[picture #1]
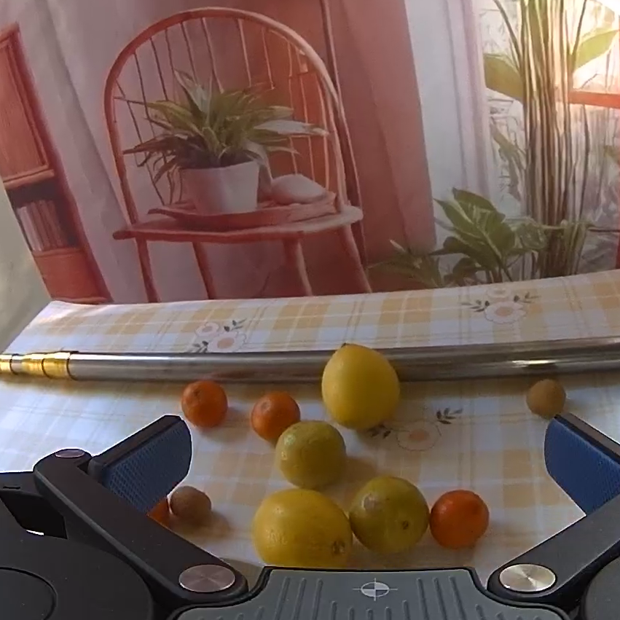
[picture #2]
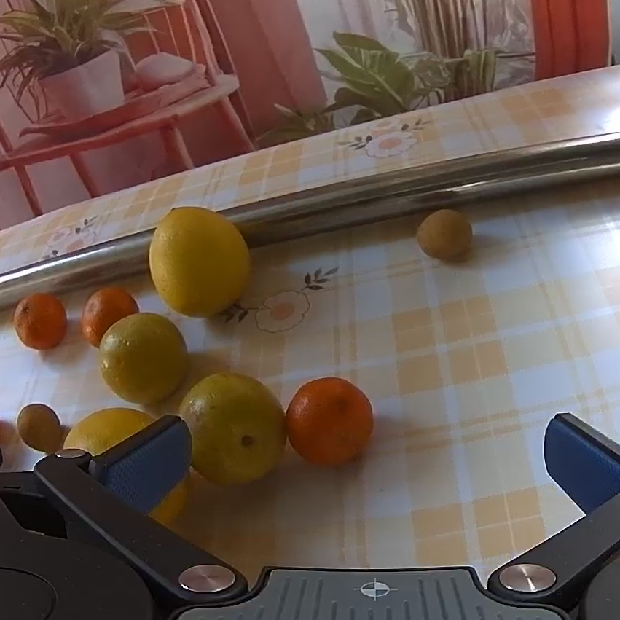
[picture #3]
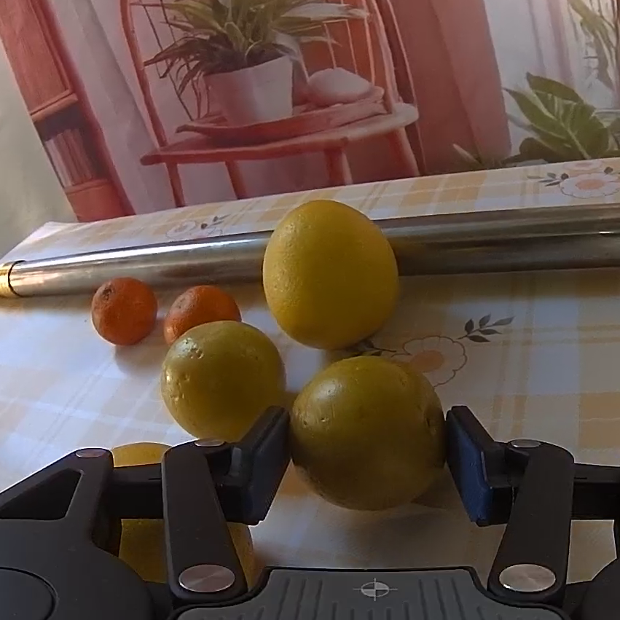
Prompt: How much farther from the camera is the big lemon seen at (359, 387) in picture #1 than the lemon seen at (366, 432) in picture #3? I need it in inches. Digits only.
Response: 9.8

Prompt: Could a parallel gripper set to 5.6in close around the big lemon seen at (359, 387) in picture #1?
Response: yep

